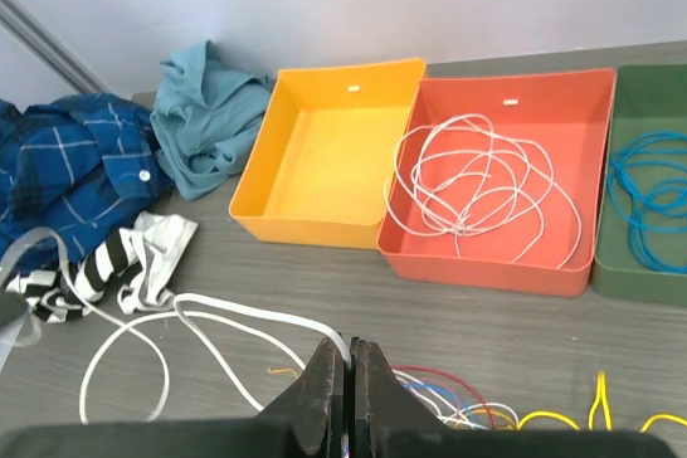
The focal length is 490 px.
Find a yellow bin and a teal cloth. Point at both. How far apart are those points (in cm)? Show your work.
Yellow bin: pixel (320, 165), depth ≈ 59.0 cm
Teal cloth: pixel (208, 105), depth ≈ 58.6 cm
Gap across the image ≈ 15.2 cm
Depth gap = 59.0 - 58.6 = 0.4 cm
Straight-line distance = √(gap across the image² + depth gap²) = √(15.2² + 0.4²) = 15.2 cm
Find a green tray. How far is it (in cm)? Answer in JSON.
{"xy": [686, 100], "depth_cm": 44.2}
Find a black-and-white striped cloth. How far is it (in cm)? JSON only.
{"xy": [141, 256], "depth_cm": 58.2}
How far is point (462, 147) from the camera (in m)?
0.53
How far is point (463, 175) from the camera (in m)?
0.51
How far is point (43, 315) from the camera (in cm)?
61.4
